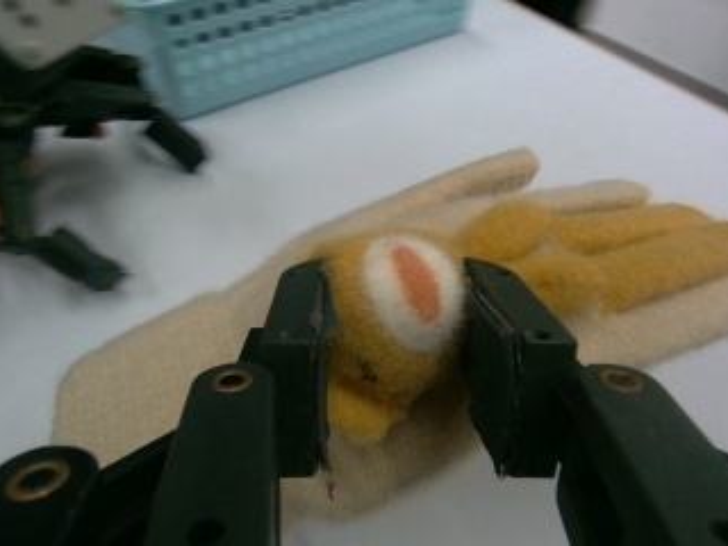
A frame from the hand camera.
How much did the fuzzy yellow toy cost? I can't tell the toy's price from the photo.
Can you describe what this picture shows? A dark gripper is holding a fuzzy mustard-yellow toy over a beige glove on a white table, with another dark robotic device and a light blue item in the background.
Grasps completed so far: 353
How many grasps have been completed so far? So far, 353 grasps have been completed.
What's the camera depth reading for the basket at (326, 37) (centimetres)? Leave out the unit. 36.2
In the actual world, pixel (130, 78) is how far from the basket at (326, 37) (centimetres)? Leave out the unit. 14.5
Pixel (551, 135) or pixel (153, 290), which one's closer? pixel (153, 290)
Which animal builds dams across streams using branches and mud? Beavers build dams from branches and mud.
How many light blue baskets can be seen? There is one light blue basket.
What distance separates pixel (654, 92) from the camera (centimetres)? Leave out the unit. 38.0
